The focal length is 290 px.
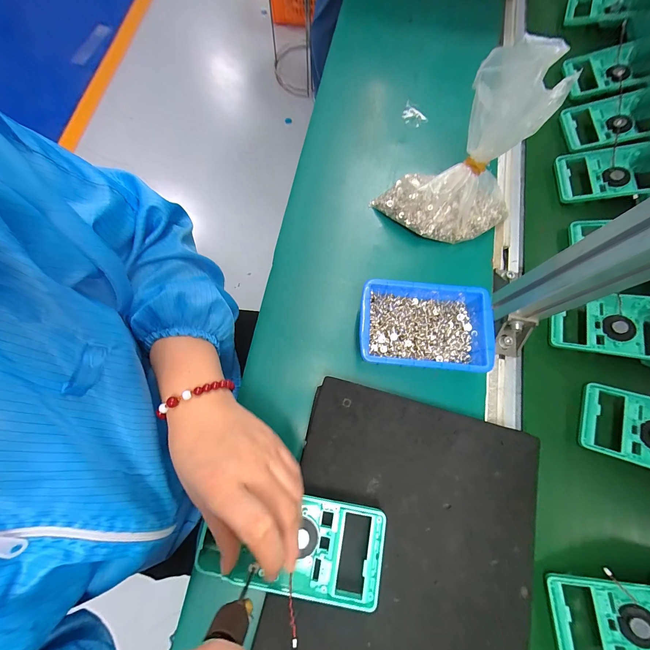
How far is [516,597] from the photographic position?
278mm

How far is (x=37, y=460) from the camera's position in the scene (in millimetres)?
192

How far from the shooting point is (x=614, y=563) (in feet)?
1.033

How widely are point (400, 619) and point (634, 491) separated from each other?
1.018ft

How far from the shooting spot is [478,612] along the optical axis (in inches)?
10.87

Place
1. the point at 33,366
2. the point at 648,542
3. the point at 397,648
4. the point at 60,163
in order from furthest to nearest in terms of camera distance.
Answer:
the point at 648,542 > the point at 397,648 > the point at 60,163 > the point at 33,366

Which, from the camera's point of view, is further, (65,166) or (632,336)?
(632,336)

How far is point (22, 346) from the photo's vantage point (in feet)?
0.597

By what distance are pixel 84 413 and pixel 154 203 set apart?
19.9 centimetres

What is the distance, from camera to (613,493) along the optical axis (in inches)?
13.26

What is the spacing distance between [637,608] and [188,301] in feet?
1.774

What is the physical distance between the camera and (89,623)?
0.243 meters

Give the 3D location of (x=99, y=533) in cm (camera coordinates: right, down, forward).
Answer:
(-16.1, 15.0, 20.7)

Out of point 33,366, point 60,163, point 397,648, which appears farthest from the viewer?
point 397,648

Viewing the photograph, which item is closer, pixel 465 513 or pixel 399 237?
pixel 465 513

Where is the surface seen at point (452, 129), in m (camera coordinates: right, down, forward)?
(0.205, -0.315, 0.463)

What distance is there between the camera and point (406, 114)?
464 mm

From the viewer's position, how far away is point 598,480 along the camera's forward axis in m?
0.341

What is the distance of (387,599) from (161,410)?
27.8 cm

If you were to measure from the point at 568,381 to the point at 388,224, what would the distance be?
12.30 inches

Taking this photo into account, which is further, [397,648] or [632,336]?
[632,336]

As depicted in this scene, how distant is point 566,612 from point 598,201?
1.583 ft

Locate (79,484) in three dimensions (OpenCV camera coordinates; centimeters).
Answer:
(-17.7, 11.5, 20.8)
